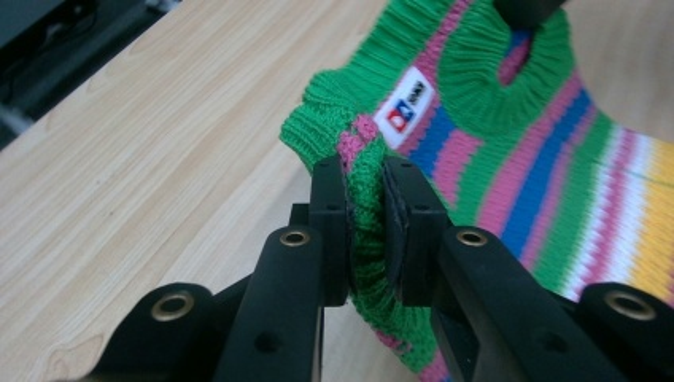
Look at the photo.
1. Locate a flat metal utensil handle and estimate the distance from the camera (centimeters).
This image doesn't seem to have a flat metal utensil handle in it.
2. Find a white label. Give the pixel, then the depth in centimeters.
(407, 109), 13.2 cm
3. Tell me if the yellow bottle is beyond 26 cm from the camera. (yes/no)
I can't answer that: there isn't a yellow bottle in the photo.
